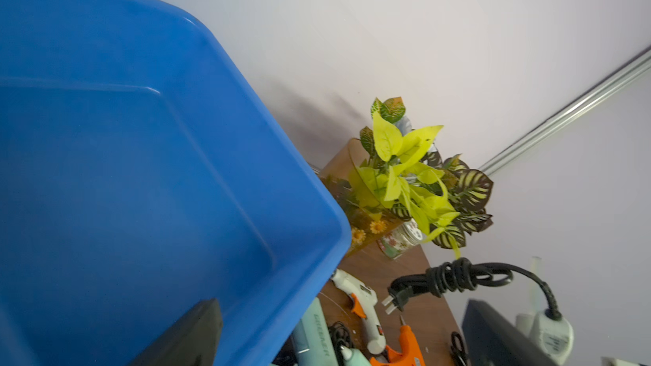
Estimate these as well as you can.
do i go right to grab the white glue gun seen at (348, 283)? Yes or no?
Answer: yes
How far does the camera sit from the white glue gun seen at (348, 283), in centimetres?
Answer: 45.1
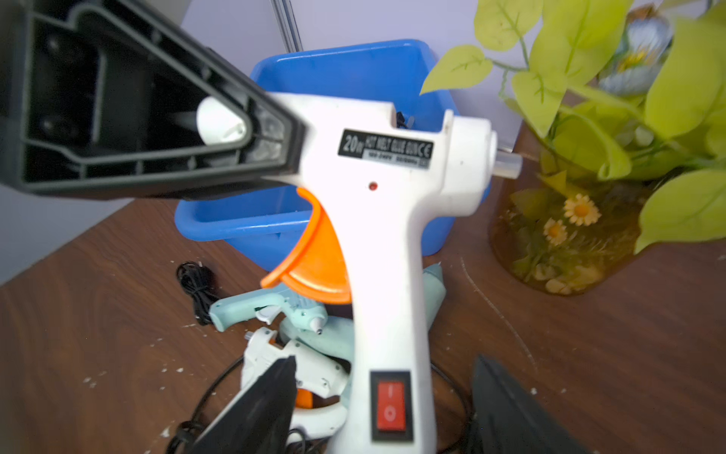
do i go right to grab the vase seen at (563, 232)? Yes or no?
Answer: yes
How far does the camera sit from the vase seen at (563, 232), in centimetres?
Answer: 23.5
